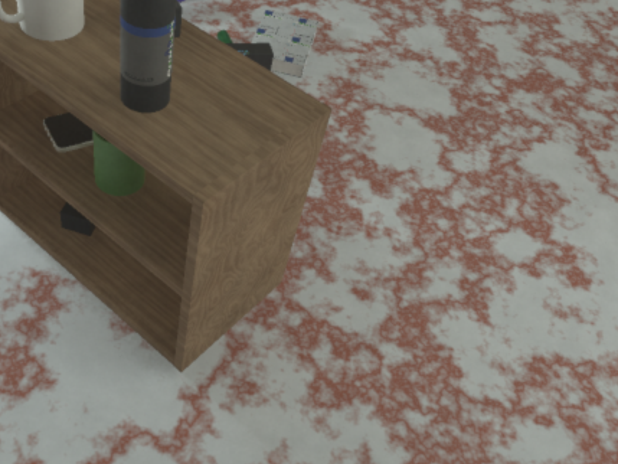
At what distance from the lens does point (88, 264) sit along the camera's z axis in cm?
106.0

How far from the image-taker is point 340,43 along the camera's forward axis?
1627 millimetres

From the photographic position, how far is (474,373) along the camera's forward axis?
3.615 ft

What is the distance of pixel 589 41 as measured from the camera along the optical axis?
1.83m

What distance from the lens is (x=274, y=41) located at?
1.53m

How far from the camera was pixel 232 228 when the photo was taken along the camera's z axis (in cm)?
83.0

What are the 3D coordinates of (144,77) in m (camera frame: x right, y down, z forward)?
(-0.186, -0.175, 0.758)

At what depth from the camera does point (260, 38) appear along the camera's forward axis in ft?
5.01

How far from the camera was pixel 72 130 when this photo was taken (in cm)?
98.9

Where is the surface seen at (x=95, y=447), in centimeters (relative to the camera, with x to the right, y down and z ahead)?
(-28.4, 28.7, 89.1)
